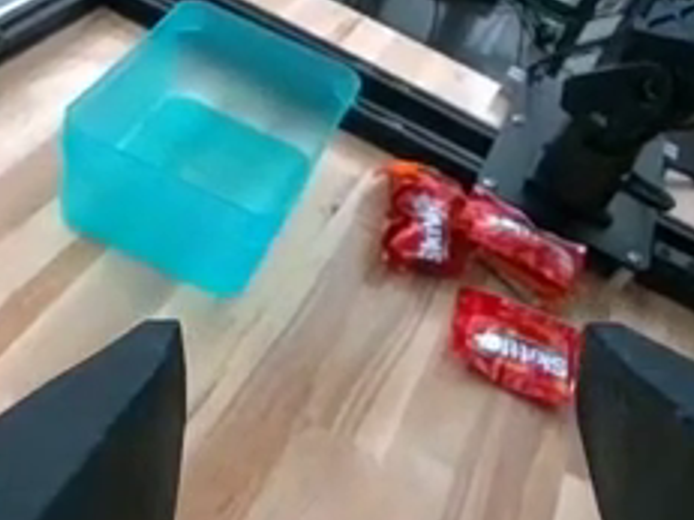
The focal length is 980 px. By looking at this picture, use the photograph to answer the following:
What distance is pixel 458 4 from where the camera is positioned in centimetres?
274.7

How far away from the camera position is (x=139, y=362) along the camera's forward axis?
0.092 metres

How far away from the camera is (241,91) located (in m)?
0.651

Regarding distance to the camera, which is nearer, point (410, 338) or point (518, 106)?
point (410, 338)

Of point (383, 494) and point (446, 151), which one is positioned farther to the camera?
point (446, 151)

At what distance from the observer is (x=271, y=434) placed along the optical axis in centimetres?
47.0

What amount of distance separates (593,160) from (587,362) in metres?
0.567

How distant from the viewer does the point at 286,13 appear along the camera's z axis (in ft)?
2.568

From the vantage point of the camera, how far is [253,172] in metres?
0.617

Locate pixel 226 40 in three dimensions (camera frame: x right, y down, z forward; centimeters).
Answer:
(-8.0, -14.5, 63.5)

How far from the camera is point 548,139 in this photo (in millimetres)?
724

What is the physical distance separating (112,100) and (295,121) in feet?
0.479

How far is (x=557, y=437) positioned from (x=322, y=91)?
26.2 centimetres

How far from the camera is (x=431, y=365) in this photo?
54.5 centimetres

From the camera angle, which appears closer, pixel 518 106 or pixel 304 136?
pixel 304 136

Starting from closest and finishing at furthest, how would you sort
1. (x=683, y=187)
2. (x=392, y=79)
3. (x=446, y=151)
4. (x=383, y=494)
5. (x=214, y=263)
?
(x=383, y=494) < (x=214, y=263) < (x=446, y=151) < (x=392, y=79) < (x=683, y=187)

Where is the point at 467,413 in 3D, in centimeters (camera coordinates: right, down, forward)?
(6.3, 8.1, 52.9)

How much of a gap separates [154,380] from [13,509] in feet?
0.084

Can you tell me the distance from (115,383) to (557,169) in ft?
1.986

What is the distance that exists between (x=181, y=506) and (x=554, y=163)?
0.367m

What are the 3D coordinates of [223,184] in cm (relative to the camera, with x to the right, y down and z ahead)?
(-7.7, -4.7, 60.0)

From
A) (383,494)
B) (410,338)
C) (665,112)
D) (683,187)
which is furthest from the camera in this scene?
(683,187)

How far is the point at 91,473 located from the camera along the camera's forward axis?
2.86 inches
